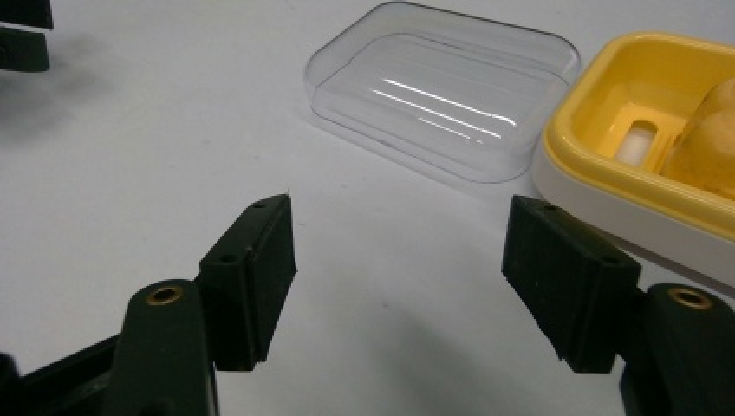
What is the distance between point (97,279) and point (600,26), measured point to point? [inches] 12.1 inches.
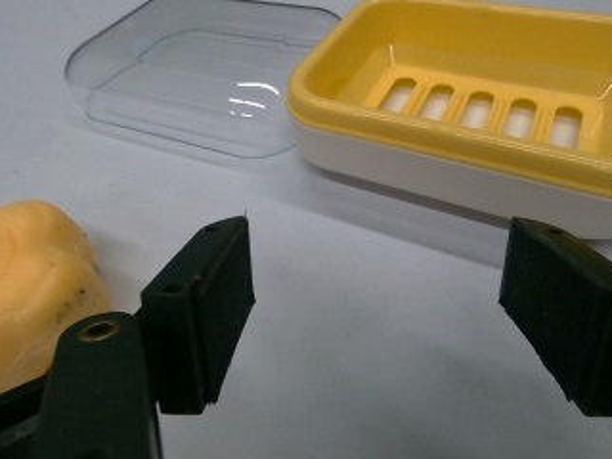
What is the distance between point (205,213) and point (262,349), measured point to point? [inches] 2.5 inches.
